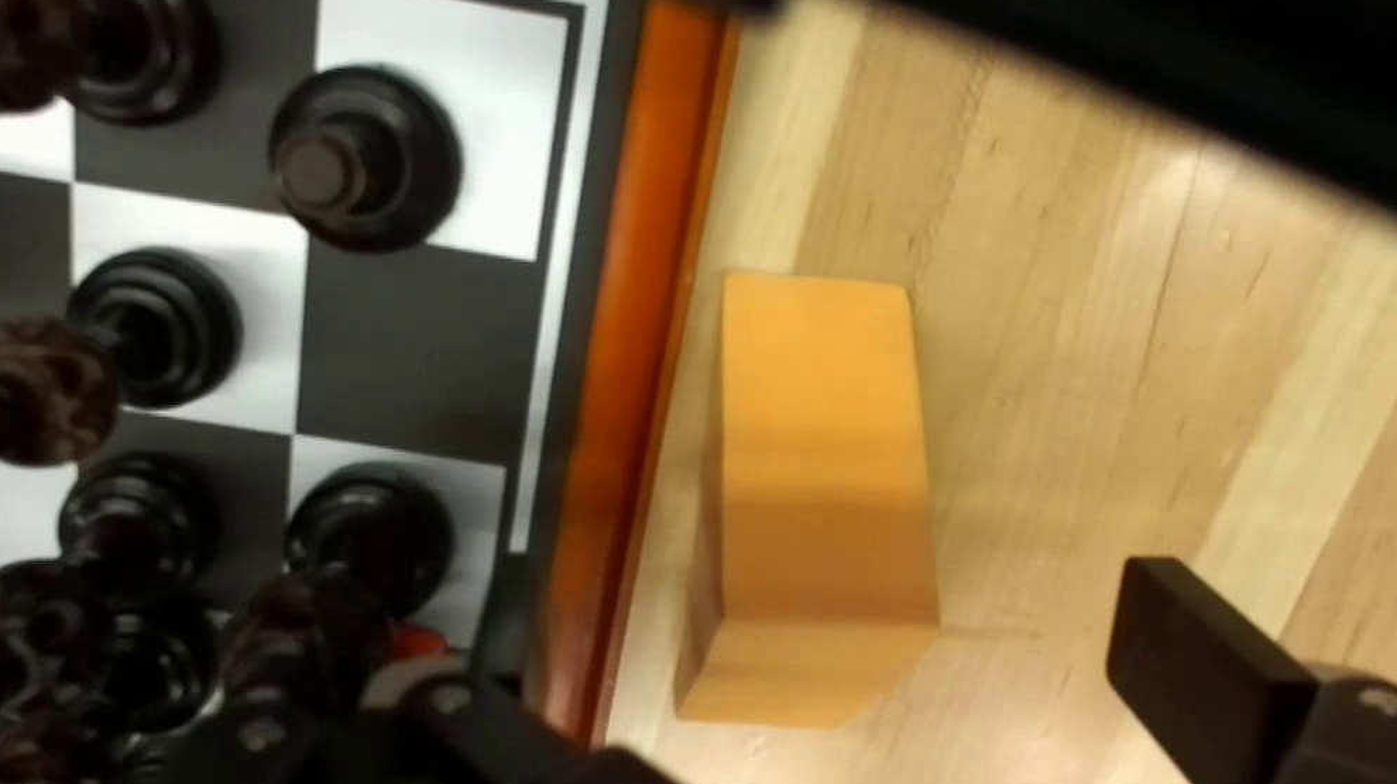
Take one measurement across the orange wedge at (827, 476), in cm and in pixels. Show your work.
True size: about 9.2 cm
Endpoints: (797, 728), (851, 280)
Apparent size = sqrt((851 - 797)^2 + (728 - 280)^2) = 451 px
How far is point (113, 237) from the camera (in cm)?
18.2
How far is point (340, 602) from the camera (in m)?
0.151
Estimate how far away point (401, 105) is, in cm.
16.7
